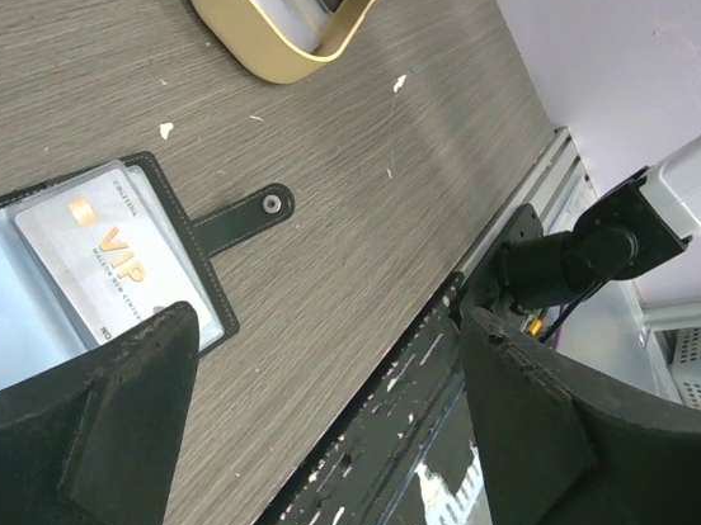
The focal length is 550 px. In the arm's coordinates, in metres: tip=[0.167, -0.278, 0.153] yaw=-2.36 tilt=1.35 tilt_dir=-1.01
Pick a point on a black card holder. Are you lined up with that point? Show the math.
Black card holder: at (173, 206)
Going straight down, the gripper lands at: (112, 375)
Offset right in the picture: about 0.015 m
Offset up in the picture: about 0.086 m
Picture right, in the arm's axes = (cos(yaw), sin(yaw)) = (cos(-2.36), sin(-2.36)) = (-0.710, -0.704)
Picture up, in the arm's axes = (-sin(yaw), cos(yaw)) = (0.704, -0.710)
Move = offset right * picture right + offset up * picture up = 0.015 * (-0.710, -0.704) + 0.086 * (0.704, -0.710) = (0.050, -0.072) m
New position = tip + move = (0.167, -0.278) + (0.050, -0.072) = (0.217, -0.350) m
Distance to move = sqrt(0.050^2 + (-0.072)^2) = 0.088 m
Lined up (within 0.02 m)? 0.088 >= 0.02, so no
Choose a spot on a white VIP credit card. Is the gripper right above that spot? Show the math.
White VIP credit card: at (109, 260)
Going straight down, the gripper lands at: (112, 375)
Offset right in the picture: about -0.014 m
Offset up in the picture: about 0.047 m
Picture right, in the arm's axes = (cos(yaw), sin(yaw)) = (cos(-2.36), sin(-2.36)) = (-0.710, -0.704)
Picture up, in the arm's axes = (-sin(yaw), cos(yaw)) = (0.704, -0.710)
Move = offset right * picture right + offset up * picture up = -0.014 * (-0.710, -0.704) + 0.047 * (0.704, -0.710) = (0.043, -0.024) m
New position = tip + move = (0.167, -0.278) + (0.043, -0.024) = (0.210, -0.302) m
Distance to move = sqrt(0.043^2 + (-0.024)^2) = 0.049 m
Lined up (within 0.02 m)? 0.049 >= 0.02, so no
